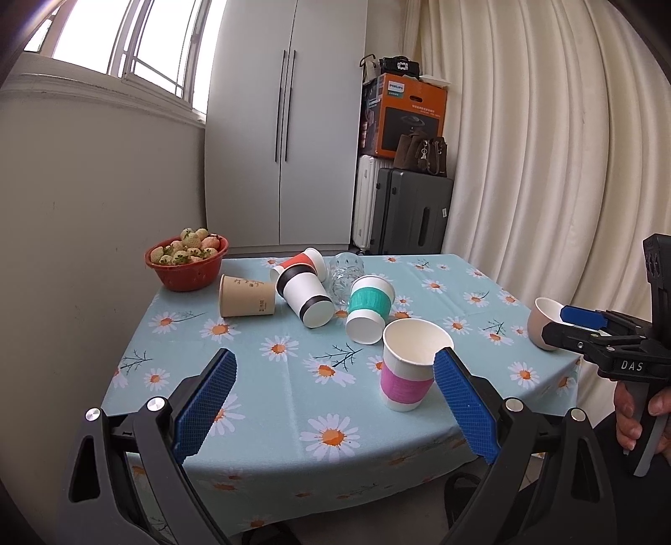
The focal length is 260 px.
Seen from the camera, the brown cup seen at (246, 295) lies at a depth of 0.38 metres.
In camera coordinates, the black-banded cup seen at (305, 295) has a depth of 0.38 metres.
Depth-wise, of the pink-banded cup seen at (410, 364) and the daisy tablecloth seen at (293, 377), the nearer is the pink-banded cup.
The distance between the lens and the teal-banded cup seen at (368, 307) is 0.36 metres.
